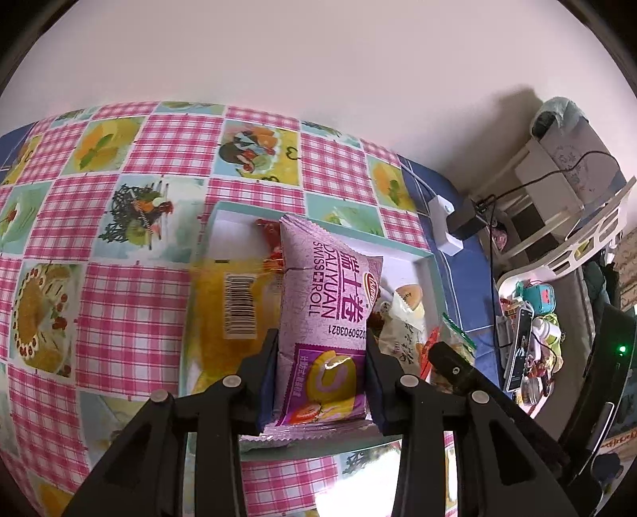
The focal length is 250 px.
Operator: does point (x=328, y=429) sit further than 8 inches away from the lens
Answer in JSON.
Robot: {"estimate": false}
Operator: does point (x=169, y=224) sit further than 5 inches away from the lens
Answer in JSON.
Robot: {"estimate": true}
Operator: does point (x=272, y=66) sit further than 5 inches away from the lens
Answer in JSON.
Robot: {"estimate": true}
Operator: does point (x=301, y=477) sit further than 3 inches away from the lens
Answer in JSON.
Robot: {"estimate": true}
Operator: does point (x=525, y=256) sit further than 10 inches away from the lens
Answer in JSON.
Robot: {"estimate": true}
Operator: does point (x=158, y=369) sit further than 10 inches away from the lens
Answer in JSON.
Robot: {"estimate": false}
